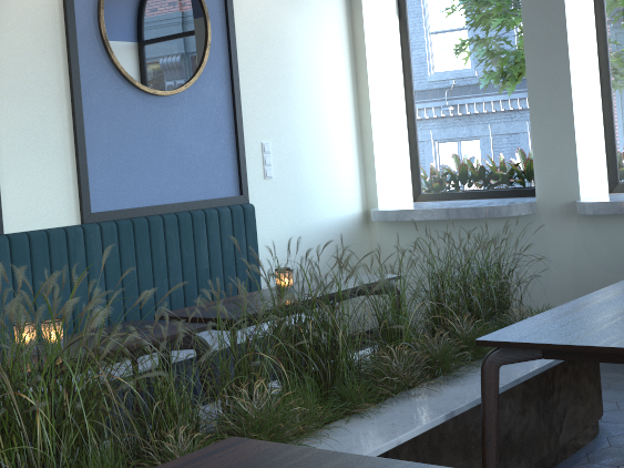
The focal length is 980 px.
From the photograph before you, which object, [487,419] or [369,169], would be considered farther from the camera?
[369,169]

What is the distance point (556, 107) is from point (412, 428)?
3558 millimetres

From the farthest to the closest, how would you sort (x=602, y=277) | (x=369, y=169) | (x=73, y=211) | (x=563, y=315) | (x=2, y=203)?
(x=369, y=169)
(x=602, y=277)
(x=73, y=211)
(x=2, y=203)
(x=563, y=315)

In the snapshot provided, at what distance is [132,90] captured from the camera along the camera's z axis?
5.65 metres

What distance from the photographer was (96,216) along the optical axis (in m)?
5.43

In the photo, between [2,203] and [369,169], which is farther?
[369,169]

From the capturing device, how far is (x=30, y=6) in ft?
16.8

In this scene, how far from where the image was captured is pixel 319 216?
6.95 meters

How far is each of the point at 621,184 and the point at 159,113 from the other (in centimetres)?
313

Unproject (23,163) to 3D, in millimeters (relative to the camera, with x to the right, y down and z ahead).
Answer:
(-1470, -364, 5104)

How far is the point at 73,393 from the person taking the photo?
296cm

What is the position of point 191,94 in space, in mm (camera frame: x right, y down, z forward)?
(-736, -850, 6005)

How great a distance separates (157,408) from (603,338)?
4.61 feet

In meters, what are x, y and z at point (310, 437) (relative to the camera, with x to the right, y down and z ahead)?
(0.00, 0.66, 3.29)

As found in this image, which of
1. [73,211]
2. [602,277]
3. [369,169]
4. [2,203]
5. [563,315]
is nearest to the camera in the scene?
[563,315]

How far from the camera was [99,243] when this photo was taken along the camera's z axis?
5372 millimetres

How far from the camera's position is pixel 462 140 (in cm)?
736

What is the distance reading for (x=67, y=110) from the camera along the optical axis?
5.31 m

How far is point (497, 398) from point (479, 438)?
1.58ft

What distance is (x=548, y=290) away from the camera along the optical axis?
256 inches

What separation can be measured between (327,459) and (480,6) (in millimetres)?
5570

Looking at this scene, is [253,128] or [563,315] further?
[253,128]

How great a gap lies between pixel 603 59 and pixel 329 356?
3.84 metres
